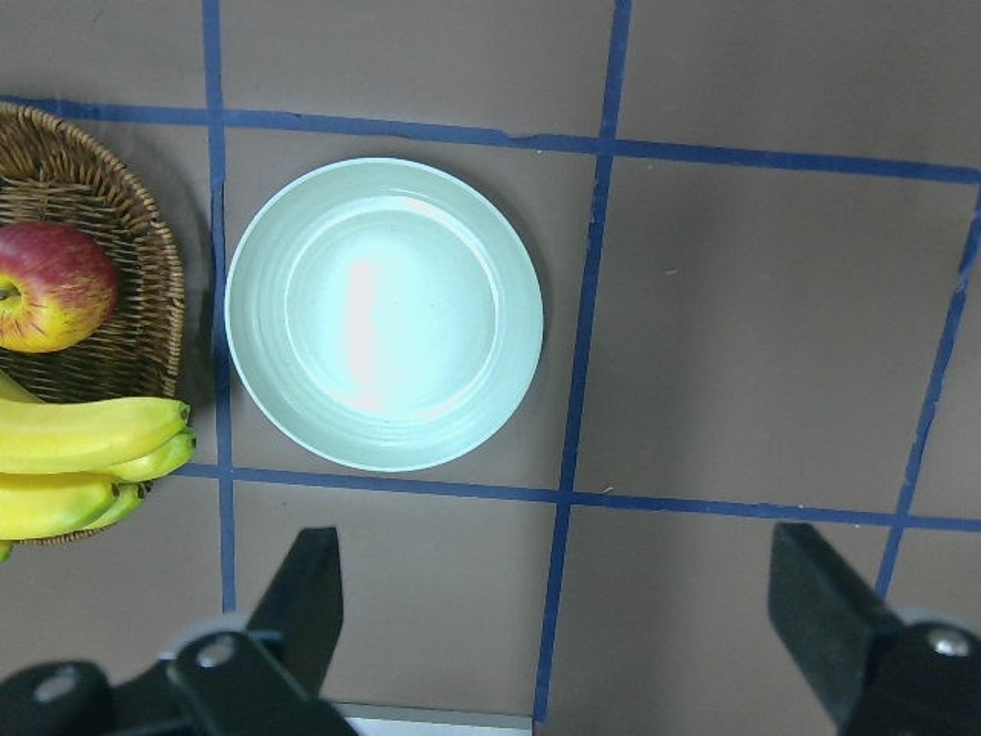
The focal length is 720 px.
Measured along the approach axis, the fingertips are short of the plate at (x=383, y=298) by 307 millimeters.
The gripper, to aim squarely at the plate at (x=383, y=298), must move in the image up.
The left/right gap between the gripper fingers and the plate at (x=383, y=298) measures 94 millimeters to the left.
